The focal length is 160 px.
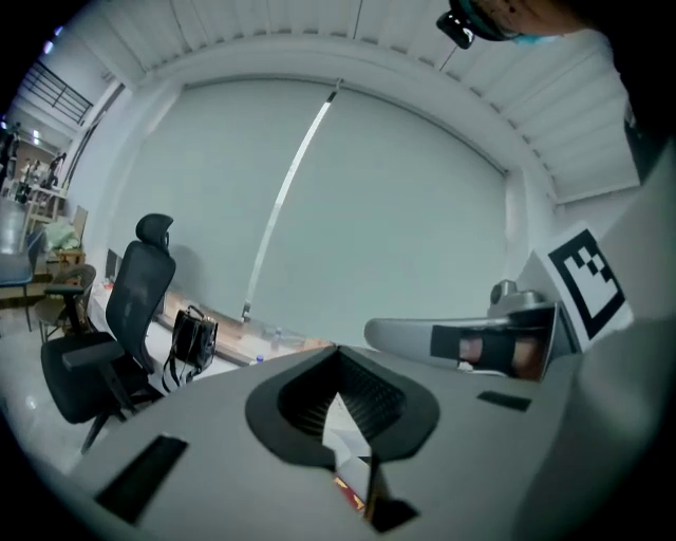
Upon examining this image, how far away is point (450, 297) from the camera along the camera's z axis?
2.931ft

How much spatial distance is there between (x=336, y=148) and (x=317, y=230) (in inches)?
21.39

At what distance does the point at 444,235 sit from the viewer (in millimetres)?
891

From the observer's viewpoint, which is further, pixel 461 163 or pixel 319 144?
pixel 461 163

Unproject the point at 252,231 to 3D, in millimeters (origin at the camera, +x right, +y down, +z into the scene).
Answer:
(-450, -206, 784)

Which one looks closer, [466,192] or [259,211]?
[259,211]

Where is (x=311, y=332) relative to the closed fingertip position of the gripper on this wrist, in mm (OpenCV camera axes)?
(-145, 277, 697)

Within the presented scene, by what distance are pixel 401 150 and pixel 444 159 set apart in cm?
36.3

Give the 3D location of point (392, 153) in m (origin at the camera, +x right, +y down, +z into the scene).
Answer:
(0.357, -0.751, 0.860)

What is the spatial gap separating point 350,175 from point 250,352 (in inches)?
52.62

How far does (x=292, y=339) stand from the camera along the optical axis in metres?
1.093

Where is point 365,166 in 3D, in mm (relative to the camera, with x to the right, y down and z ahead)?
(174, -621, 844)

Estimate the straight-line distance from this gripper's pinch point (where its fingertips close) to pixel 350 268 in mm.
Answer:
726

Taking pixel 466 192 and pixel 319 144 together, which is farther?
pixel 466 192

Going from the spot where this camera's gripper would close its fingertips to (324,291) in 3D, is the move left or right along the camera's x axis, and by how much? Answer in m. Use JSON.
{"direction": "left", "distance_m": 0.071}

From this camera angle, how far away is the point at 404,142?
86.8 cm

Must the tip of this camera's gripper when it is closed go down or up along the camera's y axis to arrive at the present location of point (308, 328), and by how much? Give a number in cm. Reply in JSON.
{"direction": "down", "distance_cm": 25.3}

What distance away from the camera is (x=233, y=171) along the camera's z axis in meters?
0.770

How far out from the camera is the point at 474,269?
0.922m

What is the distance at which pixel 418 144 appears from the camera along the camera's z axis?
0.879 meters

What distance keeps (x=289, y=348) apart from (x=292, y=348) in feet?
0.052

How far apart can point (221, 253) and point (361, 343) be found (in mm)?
928

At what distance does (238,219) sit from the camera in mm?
776

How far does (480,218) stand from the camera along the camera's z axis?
0.935 meters

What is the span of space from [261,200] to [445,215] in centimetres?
112.9
